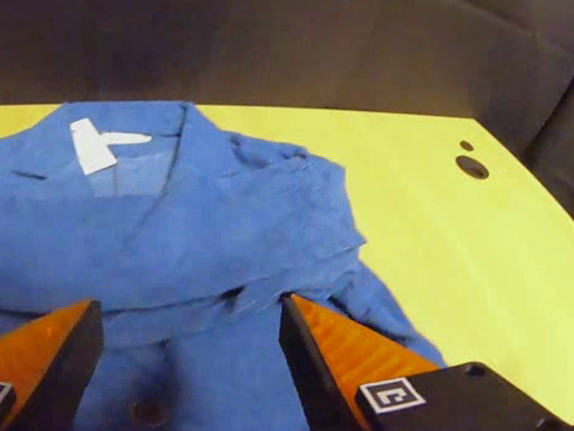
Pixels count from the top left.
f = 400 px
The distance between the lens and point (440, 101) is sixty-one centimetres.
The distance from the camera to point (12, 311) is twenty centimetres.
The distance from point (352, 272) to point (440, 101) is forty-four centimetres.
